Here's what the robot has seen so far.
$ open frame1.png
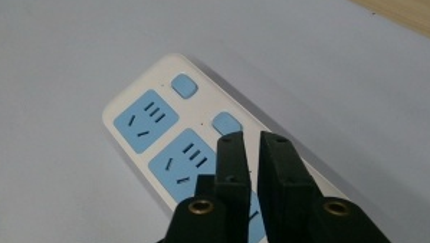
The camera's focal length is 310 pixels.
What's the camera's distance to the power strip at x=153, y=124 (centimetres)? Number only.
19.6
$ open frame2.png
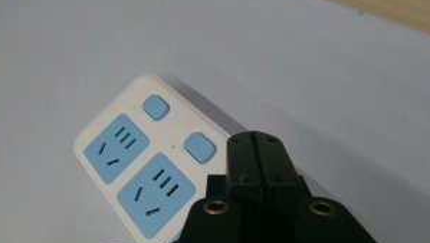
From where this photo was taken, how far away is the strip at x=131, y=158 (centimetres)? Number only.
17.5
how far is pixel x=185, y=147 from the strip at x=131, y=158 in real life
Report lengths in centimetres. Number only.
3.3
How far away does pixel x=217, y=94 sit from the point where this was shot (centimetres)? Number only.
21.5
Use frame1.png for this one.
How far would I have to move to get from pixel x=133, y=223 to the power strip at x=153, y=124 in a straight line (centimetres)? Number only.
6.6
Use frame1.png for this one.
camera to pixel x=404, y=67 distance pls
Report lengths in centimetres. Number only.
20.3
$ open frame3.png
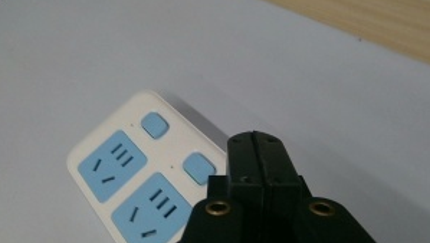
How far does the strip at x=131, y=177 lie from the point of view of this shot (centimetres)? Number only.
16.9
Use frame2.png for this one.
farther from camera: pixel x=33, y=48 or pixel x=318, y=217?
pixel x=33, y=48
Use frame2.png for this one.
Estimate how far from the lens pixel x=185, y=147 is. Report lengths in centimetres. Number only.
16.7
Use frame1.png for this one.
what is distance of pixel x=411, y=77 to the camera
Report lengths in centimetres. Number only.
19.9
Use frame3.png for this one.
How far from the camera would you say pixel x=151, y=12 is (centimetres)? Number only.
29.5
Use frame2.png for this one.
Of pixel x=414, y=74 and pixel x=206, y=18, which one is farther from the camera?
pixel x=206, y=18
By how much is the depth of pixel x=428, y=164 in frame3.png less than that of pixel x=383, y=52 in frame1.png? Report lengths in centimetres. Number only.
5.3
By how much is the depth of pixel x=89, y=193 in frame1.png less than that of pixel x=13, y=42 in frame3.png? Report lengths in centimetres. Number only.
11.6
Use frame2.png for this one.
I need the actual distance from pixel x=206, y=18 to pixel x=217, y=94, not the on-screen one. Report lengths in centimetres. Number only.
7.6
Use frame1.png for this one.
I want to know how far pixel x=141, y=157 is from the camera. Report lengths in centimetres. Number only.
18.8
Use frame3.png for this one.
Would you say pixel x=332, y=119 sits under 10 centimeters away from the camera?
Nope
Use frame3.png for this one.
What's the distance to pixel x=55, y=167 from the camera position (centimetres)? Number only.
22.8
